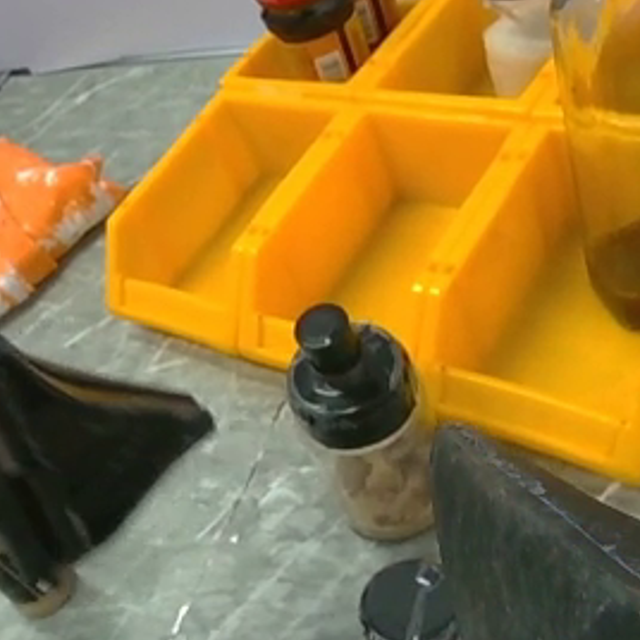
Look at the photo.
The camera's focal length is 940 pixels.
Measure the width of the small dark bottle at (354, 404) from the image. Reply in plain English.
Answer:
0.052 m or so.
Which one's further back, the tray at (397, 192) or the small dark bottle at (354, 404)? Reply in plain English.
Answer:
The tray, it's more distant.
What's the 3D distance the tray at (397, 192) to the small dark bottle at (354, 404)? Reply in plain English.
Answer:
The distance is about 0.271 m.
